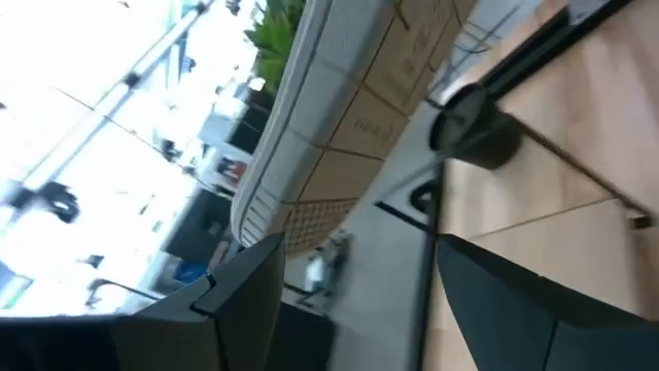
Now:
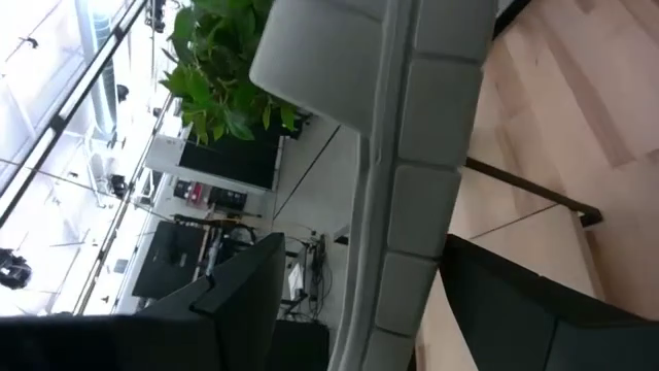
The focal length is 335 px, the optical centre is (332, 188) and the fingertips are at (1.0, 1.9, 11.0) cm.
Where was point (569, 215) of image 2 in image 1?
[621, 212]
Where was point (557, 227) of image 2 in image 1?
[604, 221]
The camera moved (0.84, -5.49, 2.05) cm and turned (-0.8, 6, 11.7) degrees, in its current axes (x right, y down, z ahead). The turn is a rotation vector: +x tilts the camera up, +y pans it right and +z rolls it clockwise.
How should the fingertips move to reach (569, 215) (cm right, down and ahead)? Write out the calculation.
Same point in image 1: (621, 212)
Lens distortion: small
Corrected for the turn = (621, 212) rotated by (0.8, -6, -11.7) degrees = (563, 155)
Parallax in y = 155 - 215 = -60 px
Pixels from centre = 155 - 188 = -33 px
Depth = (focal length · move down - pixels from centre · move ahead) / parallax = (335 · (-5.49) - (-33) · 2.05) / (-60) = (-1839.15 - (-67.65)) / (-60) = -1771.5 / (-60) = 29.5 cm
Right of the camera ≈ 21.2 cm
Down from the camera ≈ 2.4 cm
Offset = (right, down, depth) - fingertips = (21.2, 2.4, 29.5) - (1.0, 1.9, 11.0) = (20.2, 0.5, 18.5) cm
Would closing now pinch that exact spot? no
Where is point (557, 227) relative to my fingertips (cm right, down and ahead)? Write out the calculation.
Same point in image 1: (604, 221)
Lens distortion: small
Corrected for the turn = (604, 221) rotated by (0.8, -6, -11.7) degrees = (551, 166)
Parallax in y = 166 - 227 = -61 px
Pixels from centre = 166 - 188 = -22 px
Depth = (focal length · move down - pixels from centre · move ahead) / parallax = (335 · (-5.49) - (-22) · 2.05) / (-61) = (-1839.15 - (-45.1)) / (-61) = -1794.05 / (-61) = 29.4 cm
Right of the camera ≈ 20.0 cm
Down from the camera ≈ 3.4 cm
Offset = (right, down, depth) - fingertips = (20.0, 3.4, 29.4) - (1.0, 1.9, 11.0) = (19.0, 1.5, 18.4) cm
Would closing now pinch that exact spot? no
